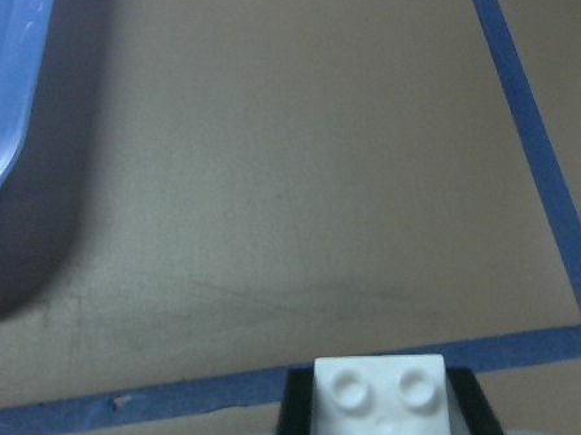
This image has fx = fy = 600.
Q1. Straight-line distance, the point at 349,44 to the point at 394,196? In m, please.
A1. That's roughly 0.070 meters.

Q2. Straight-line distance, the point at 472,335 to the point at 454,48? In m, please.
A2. That's roughly 0.113 meters.

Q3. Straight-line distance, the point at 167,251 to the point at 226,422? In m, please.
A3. That's roughly 0.058 meters.

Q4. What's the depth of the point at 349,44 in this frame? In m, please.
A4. Depth: 0.235 meters.

